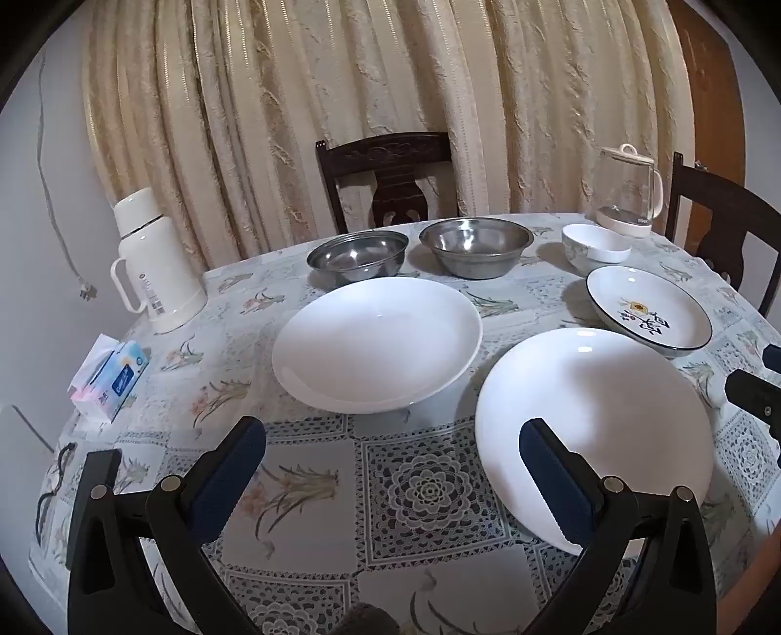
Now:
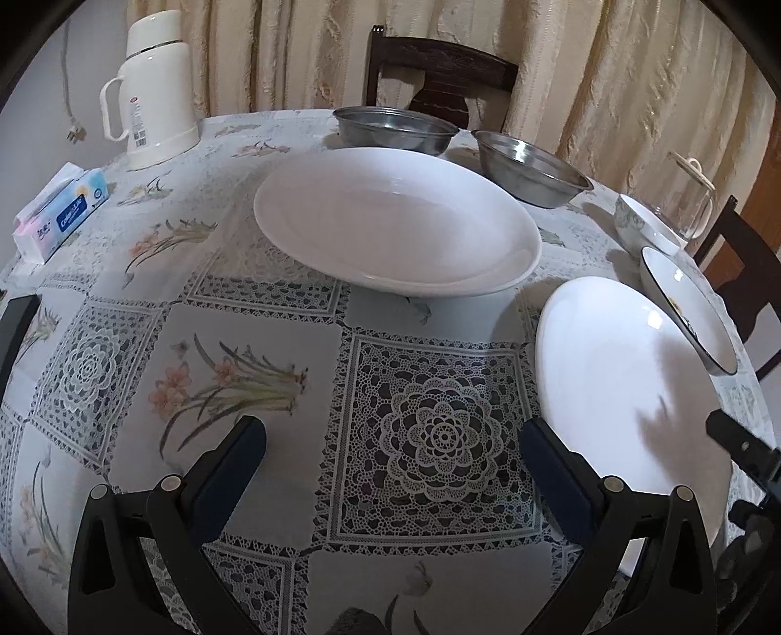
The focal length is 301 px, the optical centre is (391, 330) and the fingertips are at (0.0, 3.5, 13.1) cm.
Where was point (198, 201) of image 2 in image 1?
[229, 363]
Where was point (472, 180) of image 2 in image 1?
[425, 290]
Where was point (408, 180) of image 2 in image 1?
[376, 311]
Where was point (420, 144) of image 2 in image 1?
[381, 268]
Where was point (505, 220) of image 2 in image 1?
[455, 317]
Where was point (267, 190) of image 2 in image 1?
[278, 355]
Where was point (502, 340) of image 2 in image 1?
[462, 417]
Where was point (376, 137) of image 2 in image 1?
[346, 275]
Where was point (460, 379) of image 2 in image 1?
[435, 452]
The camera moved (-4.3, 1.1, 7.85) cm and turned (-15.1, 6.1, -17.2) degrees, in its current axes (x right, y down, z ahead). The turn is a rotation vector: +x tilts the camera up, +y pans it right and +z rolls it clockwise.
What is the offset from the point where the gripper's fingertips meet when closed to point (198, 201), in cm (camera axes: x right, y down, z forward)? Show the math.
Match in image 1: (229, 363)
Lens distortion: too large to triangulate
Depth by eye ≈ 21.2 cm
Right of the camera ≈ -17.3 cm
Down from the camera ≈ -11.7 cm
From the fingertips = (right, down, depth) - fingertips = (-17.3, -11.7, 21.2) - (0.0, 3.5, 13.1) = (-17.3, -15.2, 8.1) cm
If I closed now, would that point be between the fingertips? no
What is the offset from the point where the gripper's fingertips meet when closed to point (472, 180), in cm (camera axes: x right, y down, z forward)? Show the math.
Match in image 1: (425, 290)
Lens distortion: too large to triangulate
Depth by eye ≈ 24.1 cm
Right of the camera ≈ 7.4 cm
Down from the camera ≈ -13.6 cm
From the fingertips = (right, down, depth) - fingertips = (7.4, -13.6, 24.1) - (0.0, 3.5, 13.1) = (7.4, -17.1, 11.0) cm
If I closed now, would that point be between the fingertips? no
